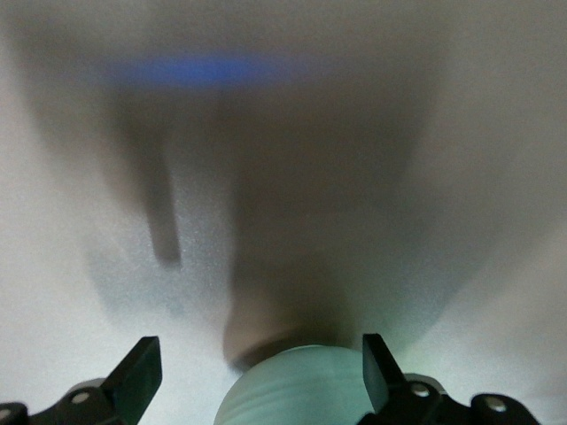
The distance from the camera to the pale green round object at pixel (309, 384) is 174 millimetres.
